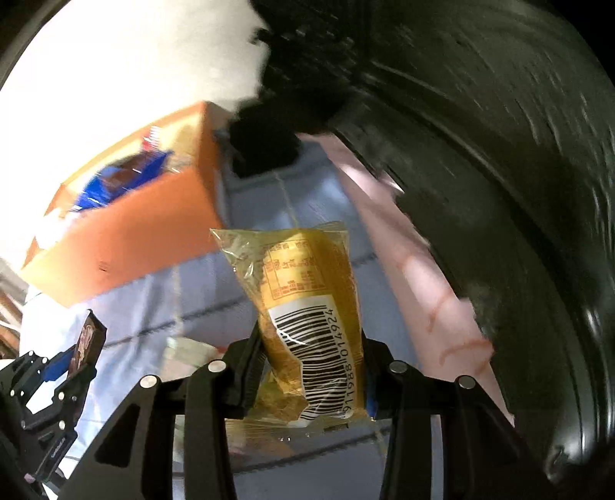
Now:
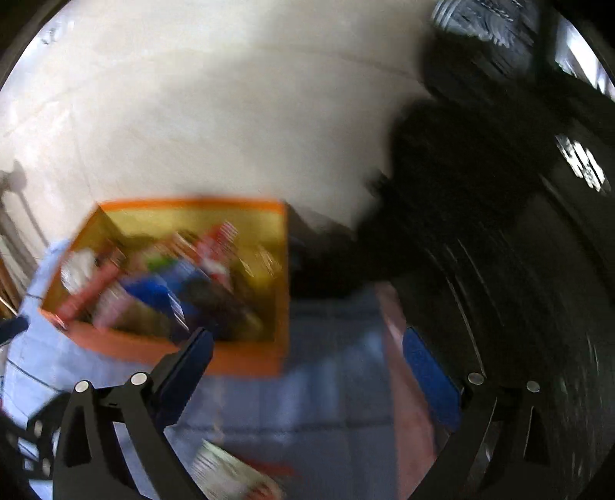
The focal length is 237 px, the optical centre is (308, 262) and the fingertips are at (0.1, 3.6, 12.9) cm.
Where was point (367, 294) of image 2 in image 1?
[313, 152]
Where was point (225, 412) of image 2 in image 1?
[183, 298]
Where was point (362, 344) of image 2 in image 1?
[318, 192]
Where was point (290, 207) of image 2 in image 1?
[211, 104]
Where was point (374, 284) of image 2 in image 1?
[316, 140]
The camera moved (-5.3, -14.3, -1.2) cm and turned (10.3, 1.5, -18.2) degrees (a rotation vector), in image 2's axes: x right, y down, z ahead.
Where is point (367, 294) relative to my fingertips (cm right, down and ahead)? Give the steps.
Match in image 1: (313, 152)
Lens distortion: too large to triangulate
Estimated depth: about 36.1 cm
Right of the camera: about 9.2 cm
Down from the camera: about 5.0 cm
Offset = (right, down, depth) - fingertips = (9.2, 5.0, 36.1) - (0.1, 3.6, 12.9) = (9.1, 1.4, 23.2) cm
Between the fingers? no
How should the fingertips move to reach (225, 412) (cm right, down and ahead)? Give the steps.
Match in image 1: (183, 298)
Lens distortion: too large to triangulate
Estimated depth: about 22.7 cm
Right of the camera: about -9.8 cm
Down from the camera: about 17.7 cm
Offset = (right, down, depth) - fingertips = (-9.8, 17.7, 22.7) - (0.1, 3.6, 12.9) = (-9.9, 14.1, 9.8) cm
Between the fingers? no
